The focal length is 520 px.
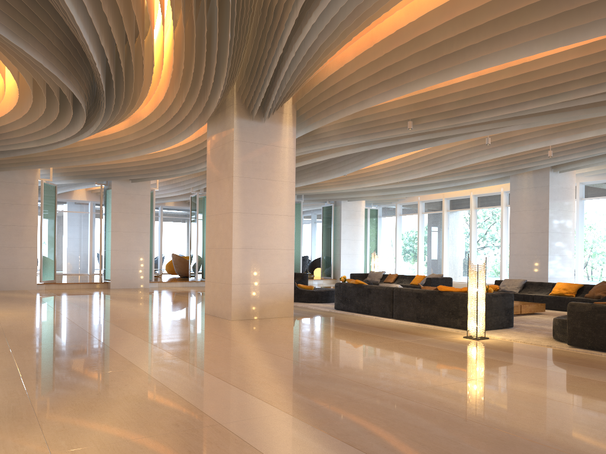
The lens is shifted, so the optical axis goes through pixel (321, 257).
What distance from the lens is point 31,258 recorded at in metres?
16.1

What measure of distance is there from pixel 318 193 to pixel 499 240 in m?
6.75

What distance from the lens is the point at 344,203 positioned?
73.0 ft

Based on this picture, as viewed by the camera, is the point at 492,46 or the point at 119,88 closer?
the point at 492,46

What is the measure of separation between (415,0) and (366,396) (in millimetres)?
4633

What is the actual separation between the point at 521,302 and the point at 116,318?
7860 millimetres

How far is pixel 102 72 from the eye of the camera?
24.0 ft

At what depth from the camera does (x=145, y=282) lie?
1769 centimetres

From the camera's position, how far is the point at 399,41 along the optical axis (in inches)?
264

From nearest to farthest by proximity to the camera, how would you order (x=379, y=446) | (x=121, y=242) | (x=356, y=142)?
(x=379, y=446)
(x=356, y=142)
(x=121, y=242)

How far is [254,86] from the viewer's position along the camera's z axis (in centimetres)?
809

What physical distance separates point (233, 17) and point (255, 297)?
15.7ft

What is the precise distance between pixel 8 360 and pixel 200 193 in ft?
46.9

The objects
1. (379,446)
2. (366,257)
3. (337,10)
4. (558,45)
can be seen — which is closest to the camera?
(379,446)

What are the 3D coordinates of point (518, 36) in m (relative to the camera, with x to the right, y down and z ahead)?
(2.26, -2.53, 6.00)

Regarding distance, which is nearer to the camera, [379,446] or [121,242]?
[379,446]

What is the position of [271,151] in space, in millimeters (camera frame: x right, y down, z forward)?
(-890, -1912, 9487)

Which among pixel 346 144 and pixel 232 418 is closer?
pixel 232 418

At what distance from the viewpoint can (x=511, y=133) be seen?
11.2 metres

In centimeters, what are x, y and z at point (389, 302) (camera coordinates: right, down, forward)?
(125, 83, 954)

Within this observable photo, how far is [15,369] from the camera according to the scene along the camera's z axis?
16.6 feet

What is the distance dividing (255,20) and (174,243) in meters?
20.6

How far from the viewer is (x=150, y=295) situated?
47.8 ft
